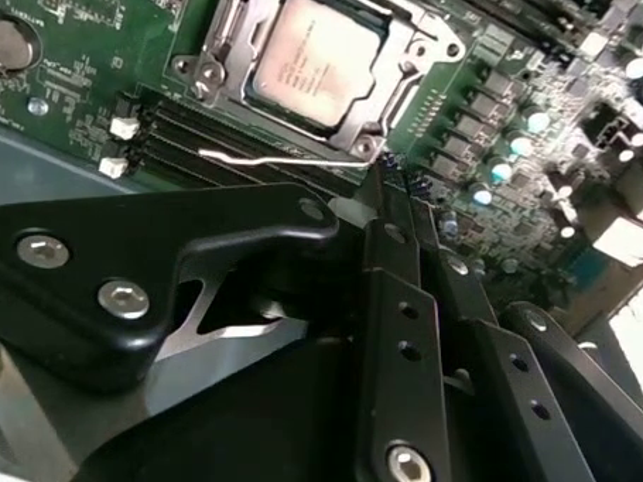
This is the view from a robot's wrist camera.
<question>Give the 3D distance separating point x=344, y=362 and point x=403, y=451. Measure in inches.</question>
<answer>0.9 inches</answer>
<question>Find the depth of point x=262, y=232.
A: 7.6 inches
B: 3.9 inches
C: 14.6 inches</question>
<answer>B</answer>
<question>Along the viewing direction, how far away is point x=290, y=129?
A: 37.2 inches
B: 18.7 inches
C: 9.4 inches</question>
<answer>C</answer>
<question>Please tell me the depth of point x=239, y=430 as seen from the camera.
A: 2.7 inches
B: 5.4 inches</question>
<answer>A</answer>
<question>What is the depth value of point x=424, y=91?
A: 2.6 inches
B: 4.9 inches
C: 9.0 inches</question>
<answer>C</answer>
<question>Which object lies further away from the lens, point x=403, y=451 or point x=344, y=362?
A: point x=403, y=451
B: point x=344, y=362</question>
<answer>B</answer>
